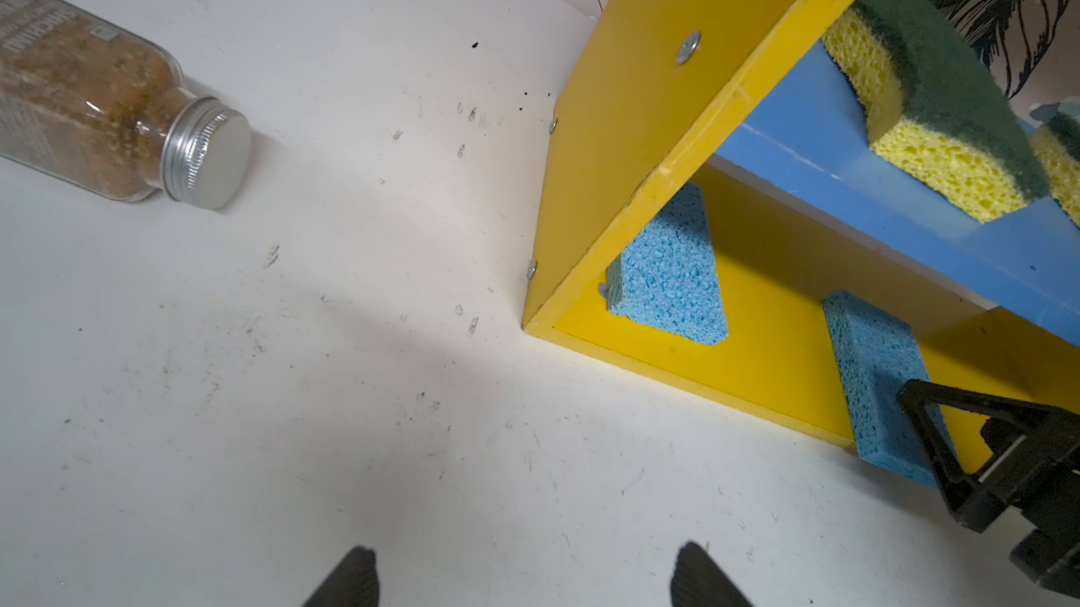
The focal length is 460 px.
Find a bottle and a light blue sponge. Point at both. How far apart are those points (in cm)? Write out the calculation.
Bottle: pixel (7, 69), depth ≈ 15.3 cm
Light blue sponge: pixel (662, 279), depth ≈ 27.1 cm
Gap in the image plane ≈ 26.4 cm
Depth gap = 27.1 - 15.3 = 11.8 cm
Distance = √(gap in the image plane² + depth gap²) = √(26.4² + 11.8²) = 28.9 cm
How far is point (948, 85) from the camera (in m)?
0.16
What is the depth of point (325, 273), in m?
0.22
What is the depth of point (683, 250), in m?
0.29
